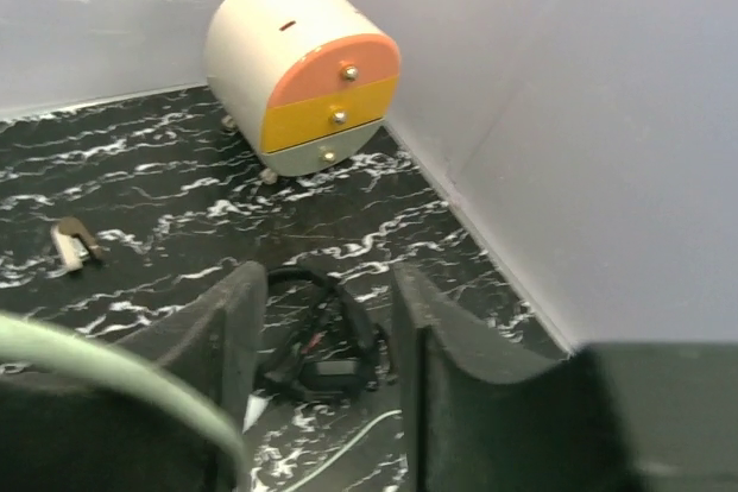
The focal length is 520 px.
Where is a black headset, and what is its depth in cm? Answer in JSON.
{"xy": [301, 378], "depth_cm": 56.7}
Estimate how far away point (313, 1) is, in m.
0.662
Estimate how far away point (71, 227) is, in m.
0.633
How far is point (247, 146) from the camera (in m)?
0.826
